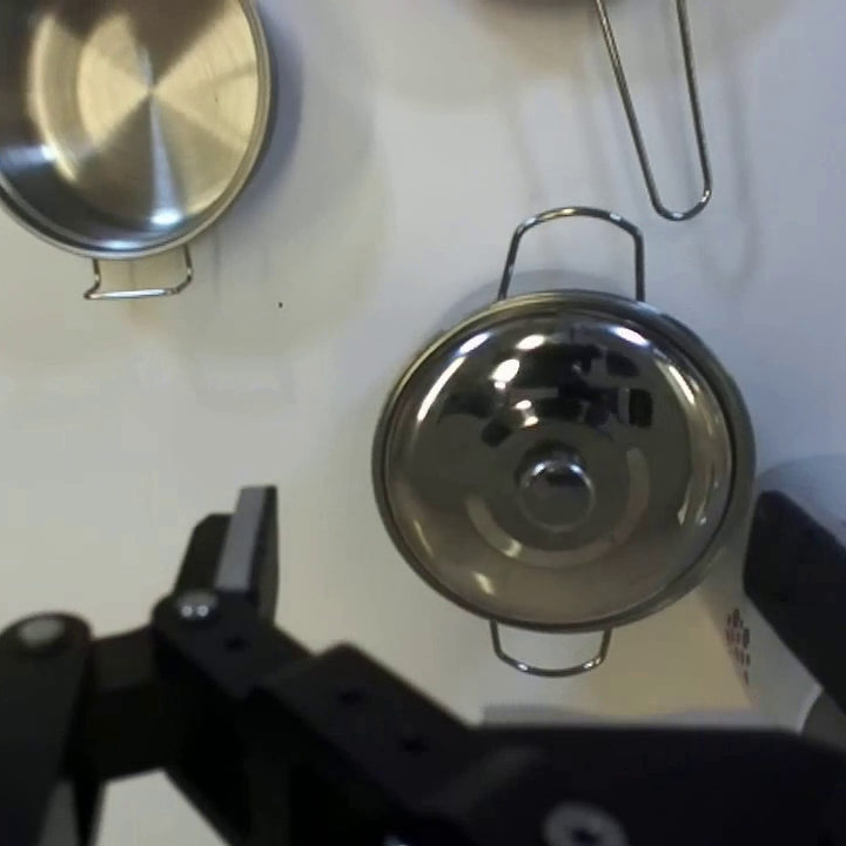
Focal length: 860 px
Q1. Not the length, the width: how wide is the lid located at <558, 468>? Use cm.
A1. 9.7cm

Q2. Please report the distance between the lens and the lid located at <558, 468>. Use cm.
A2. 23.4cm

